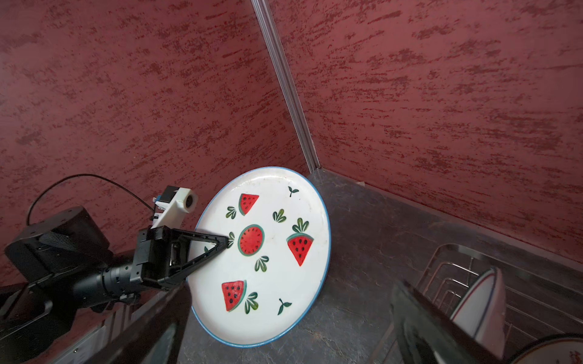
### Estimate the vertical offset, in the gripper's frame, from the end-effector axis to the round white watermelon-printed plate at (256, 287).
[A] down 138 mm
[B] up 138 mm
A

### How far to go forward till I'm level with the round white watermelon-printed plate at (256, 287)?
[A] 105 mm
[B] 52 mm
A

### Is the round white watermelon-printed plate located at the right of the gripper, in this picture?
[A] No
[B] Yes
A

